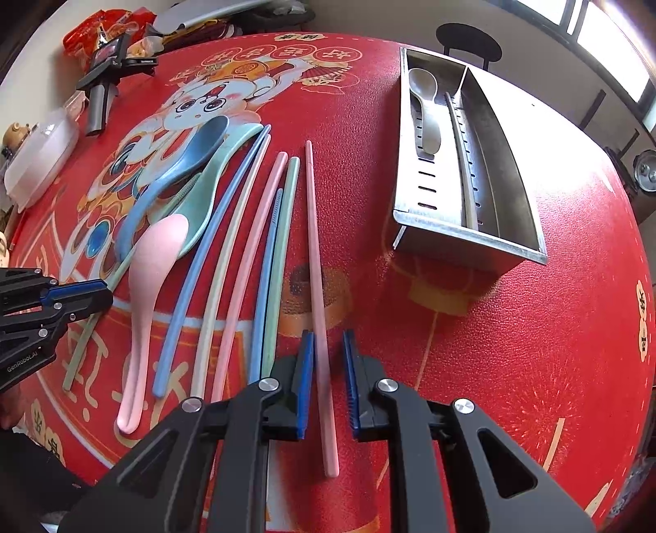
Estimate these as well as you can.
Depth-wise, which is further back, the tray at <422, 223> or the grey spoon at <427, 107>? Answer in JSON.
Answer:
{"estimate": "grey spoon"}
camera distance: pixel <425, 354> less than pixel <274, 147>? Answer in JSON.
Answer:
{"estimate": true}
Measure how far the tray at <422, 223> and the grey spoon at <427, 107> are from each other. In cm, please. Answer in JSON.
Answer:
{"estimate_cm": 15}
Is pixel <450, 386> at a shallower depth than pixel <477, 267>? Answer in JSON.
Answer:
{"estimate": true}
What depth does the camera see the pink chopstick at <318, 287> at in cm? Answer in JSON.
Answer:
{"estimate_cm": 14}
Please determine how far apart pixel <452, 240> and the pink chopstick at <318, 287> are. In cm, please. Answer in JSON.
Answer:
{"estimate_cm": 8}
Does the camera see pixel <452, 240> at a greater distance than pixel <341, 288>? Answer in JSON.
Answer:
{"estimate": false}
